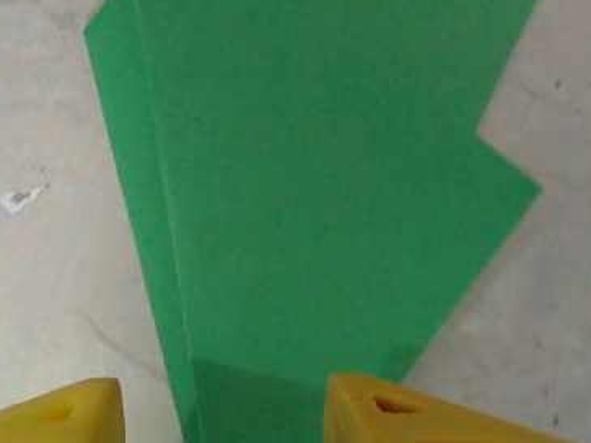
Does the spot at pixel (176, 57) lie farther from the camera than the spot at pixel (442, 241)?
=> no
how far between the spot at pixel (562, 43) and the spot at pixel (204, 261)
In inches, please. A rough figure will do. Tell me briefly.
=> Just about 4 inches.
depth check: the spot at pixel (349, 346) vs the spot at pixel (562, 43), which is farther
Tell me briefly.
=> The spot at pixel (562, 43), by depth.
